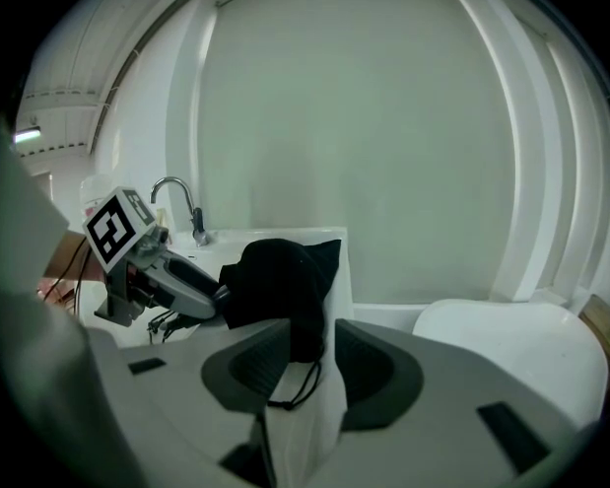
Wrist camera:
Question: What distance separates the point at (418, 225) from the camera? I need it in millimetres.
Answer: ~458 mm

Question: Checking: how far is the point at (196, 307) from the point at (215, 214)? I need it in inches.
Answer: ~22.7 in

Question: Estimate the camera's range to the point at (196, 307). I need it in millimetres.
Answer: ~151 mm

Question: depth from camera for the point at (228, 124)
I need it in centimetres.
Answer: ~45.0 cm

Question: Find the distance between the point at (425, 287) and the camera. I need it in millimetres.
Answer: ~542 mm

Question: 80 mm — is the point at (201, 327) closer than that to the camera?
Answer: no

